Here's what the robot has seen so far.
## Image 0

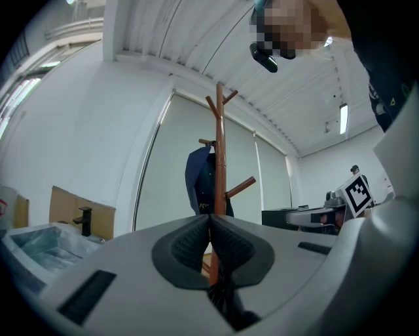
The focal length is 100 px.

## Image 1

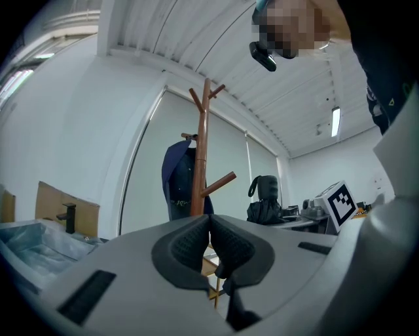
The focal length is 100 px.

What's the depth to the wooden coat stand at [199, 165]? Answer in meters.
0.3
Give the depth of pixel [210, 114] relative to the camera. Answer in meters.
1.7
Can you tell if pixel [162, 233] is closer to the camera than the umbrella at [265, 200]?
yes
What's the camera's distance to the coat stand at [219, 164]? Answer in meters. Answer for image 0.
0.3
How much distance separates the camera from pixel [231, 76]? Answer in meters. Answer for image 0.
1.4
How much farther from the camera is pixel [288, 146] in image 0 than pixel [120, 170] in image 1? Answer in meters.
2.2
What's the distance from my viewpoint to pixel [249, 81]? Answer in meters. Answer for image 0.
1.4
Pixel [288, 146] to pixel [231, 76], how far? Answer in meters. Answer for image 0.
2.8
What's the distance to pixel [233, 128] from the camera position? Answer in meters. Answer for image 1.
2.0
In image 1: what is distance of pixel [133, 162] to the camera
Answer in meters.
0.8
